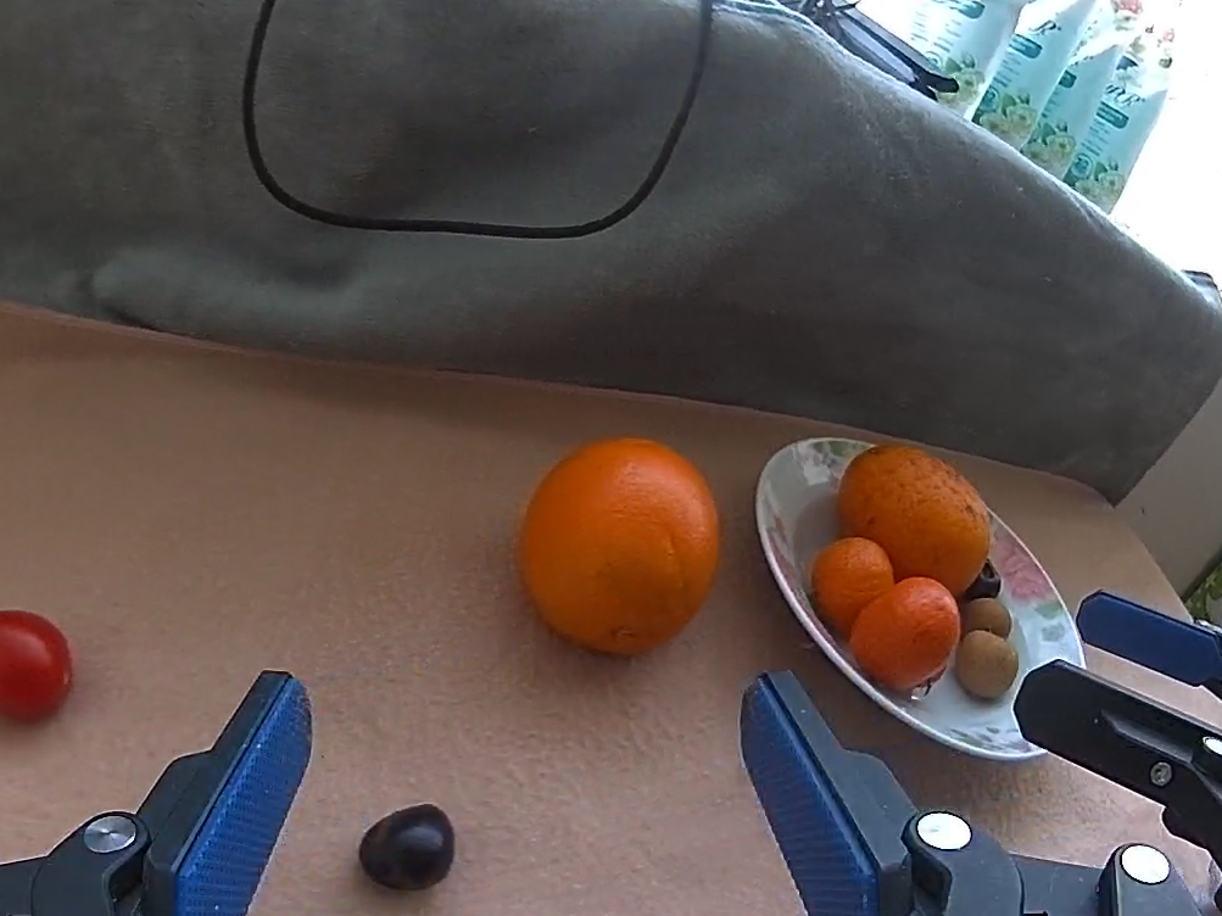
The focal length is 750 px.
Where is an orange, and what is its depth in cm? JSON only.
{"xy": [618, 530], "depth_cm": 21.7}
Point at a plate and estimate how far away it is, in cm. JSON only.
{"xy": [801, 481], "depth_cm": 31.8}
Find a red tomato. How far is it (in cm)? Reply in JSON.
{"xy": [16, 663], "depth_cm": 15.8}
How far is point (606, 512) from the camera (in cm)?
21.9
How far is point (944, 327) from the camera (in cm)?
33.9
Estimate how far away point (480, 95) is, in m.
0.24
